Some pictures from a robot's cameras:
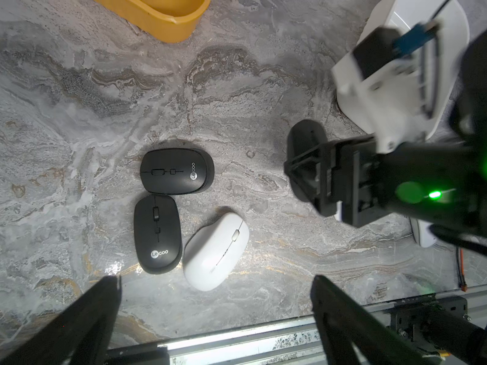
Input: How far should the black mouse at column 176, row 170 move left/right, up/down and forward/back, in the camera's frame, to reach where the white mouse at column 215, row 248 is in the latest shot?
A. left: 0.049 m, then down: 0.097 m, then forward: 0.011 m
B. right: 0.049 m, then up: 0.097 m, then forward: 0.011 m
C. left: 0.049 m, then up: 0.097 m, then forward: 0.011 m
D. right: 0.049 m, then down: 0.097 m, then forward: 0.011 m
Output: D.
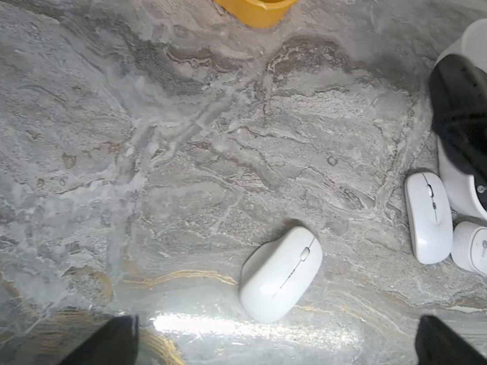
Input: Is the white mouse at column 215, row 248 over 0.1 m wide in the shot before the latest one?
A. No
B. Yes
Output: A.
